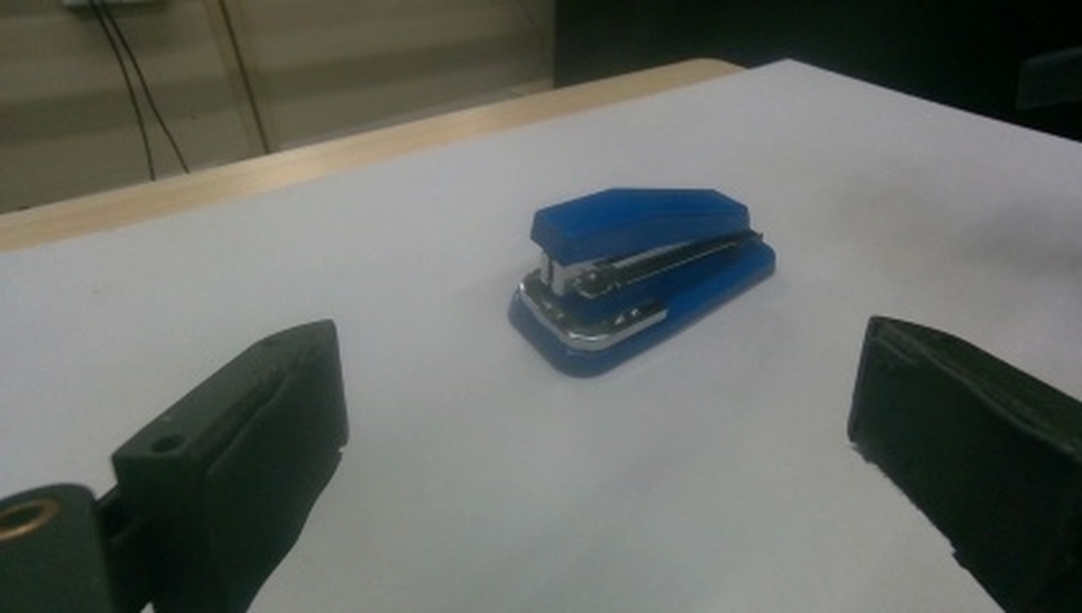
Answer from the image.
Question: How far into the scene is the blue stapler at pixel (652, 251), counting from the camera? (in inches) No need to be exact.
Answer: The blue stapler at pixel (652, 251) sits 10 in from the camera.

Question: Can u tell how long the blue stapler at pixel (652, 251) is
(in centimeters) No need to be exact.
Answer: The longest visible dimension of the blue stapler at pixel (652, 251) is 12 cm.

